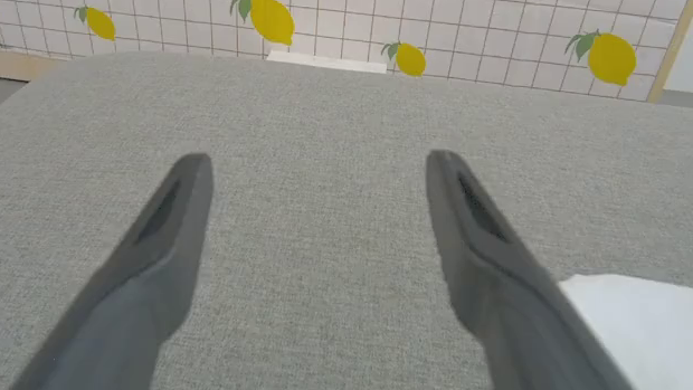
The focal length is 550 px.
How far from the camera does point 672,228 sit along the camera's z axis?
0.334 meters

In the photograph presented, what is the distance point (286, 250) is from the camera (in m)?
0.293

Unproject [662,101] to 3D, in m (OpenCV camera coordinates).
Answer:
(0.658, -0.199, 1.187)

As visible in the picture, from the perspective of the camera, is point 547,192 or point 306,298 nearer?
point 306,298

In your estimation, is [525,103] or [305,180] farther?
[525,103]

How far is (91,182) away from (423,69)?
770mm

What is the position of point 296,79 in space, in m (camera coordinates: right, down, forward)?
(-0.042, -0.098, 0.457)

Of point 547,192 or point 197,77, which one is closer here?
point 547,192

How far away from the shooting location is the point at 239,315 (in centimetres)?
26.0

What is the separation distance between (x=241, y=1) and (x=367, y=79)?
591 millimetres

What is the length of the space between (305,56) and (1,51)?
667 millimetres

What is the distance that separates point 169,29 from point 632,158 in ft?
2.855

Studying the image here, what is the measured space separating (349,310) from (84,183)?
0.179m

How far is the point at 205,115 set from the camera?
39.7 cm

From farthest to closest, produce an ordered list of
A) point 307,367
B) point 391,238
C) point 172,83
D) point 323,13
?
1. point 323,13
2. point 172,83
3. point 391,238
4. point 307,367

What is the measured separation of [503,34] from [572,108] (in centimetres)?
55.5

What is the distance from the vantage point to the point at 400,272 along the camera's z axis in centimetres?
28.9

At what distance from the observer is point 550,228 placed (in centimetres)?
32.5

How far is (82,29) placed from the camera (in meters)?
1.032

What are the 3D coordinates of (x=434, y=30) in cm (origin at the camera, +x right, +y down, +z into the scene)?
(15.5, -29.1, 96.4)

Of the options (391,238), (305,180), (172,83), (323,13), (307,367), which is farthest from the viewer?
(323,13)

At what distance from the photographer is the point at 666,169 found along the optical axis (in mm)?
385

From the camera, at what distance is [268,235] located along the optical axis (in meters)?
0.301
